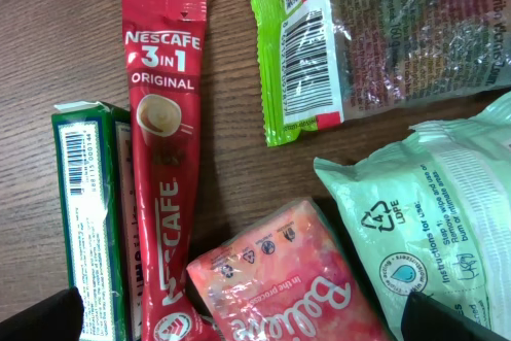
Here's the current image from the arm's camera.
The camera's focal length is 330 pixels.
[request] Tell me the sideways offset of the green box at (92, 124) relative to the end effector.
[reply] 2.2 inches to the left.
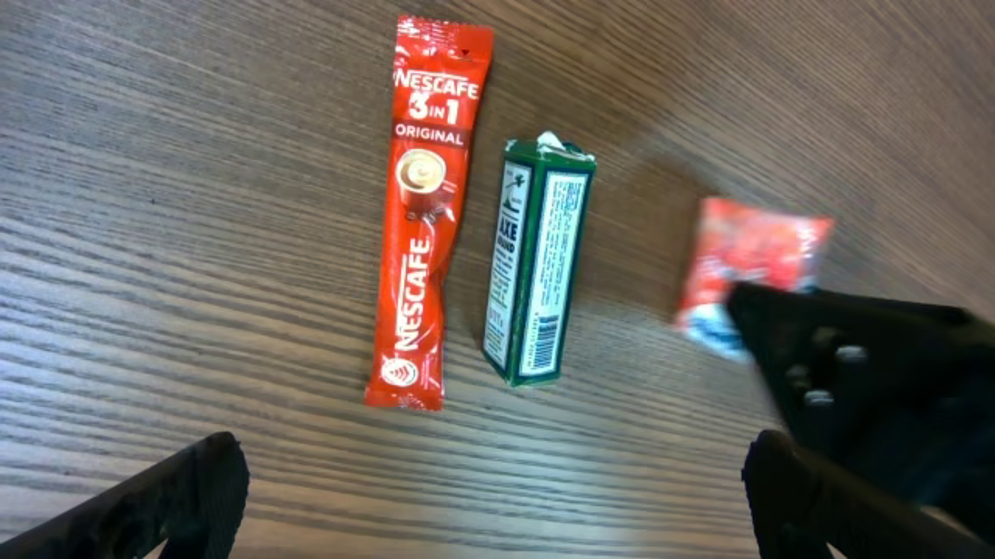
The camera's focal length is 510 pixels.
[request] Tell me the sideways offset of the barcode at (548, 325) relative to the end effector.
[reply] 0.8 inches to the right.
